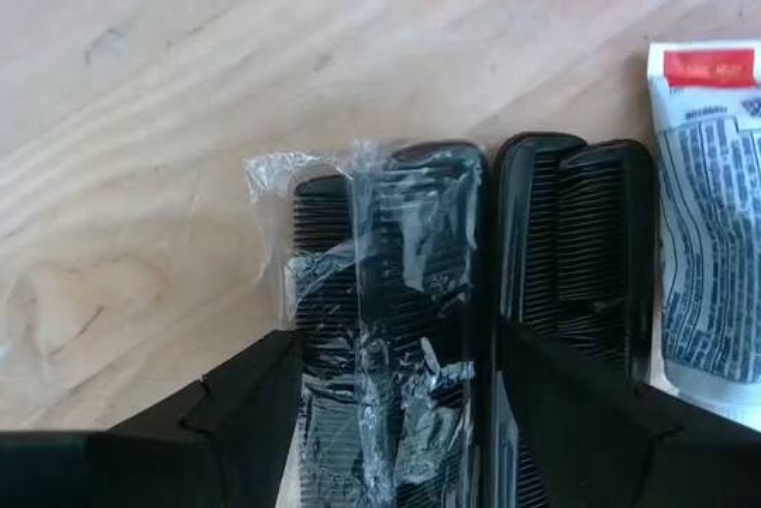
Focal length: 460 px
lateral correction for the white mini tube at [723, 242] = right
